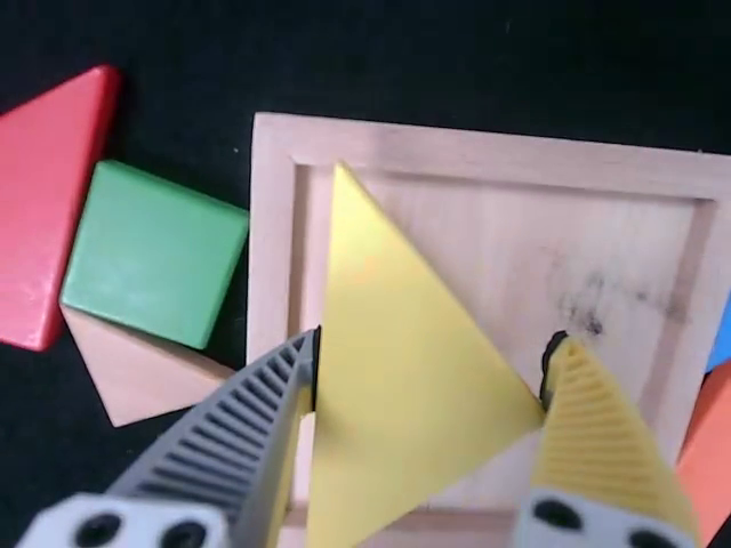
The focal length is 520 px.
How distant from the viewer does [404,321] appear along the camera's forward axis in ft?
0.33

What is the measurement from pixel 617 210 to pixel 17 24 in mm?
146

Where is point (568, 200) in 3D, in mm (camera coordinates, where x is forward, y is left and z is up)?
(130, -54, 17)

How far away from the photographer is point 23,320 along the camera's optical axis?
129 millimetres

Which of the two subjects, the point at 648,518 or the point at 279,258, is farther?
the point at 279,258

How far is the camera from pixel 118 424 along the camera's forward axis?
0.14m

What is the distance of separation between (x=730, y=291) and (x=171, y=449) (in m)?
0.14

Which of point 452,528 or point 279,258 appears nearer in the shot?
point 279,258

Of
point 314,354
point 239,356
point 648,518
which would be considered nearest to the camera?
point 648,518

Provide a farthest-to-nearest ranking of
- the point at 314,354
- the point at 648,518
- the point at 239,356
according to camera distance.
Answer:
the point at 239,356 → the point at 314,354 → the point at 648,518

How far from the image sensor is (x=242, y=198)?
0.13m

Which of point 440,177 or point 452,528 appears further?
point 452,528

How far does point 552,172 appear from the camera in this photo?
0.13m

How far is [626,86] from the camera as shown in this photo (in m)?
0.12

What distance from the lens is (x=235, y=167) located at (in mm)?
125

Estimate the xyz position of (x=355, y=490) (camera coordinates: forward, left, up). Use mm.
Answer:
(114, -1, -49)

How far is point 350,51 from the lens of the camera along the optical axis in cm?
11.9

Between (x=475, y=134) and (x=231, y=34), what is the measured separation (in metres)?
0.06

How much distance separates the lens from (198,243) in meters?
0.12

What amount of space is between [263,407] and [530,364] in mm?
80

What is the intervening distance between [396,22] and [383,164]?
3.2 centimetres

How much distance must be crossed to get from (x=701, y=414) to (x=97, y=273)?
0.17 m

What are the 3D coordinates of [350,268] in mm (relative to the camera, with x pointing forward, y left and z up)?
(100, 1, 0)
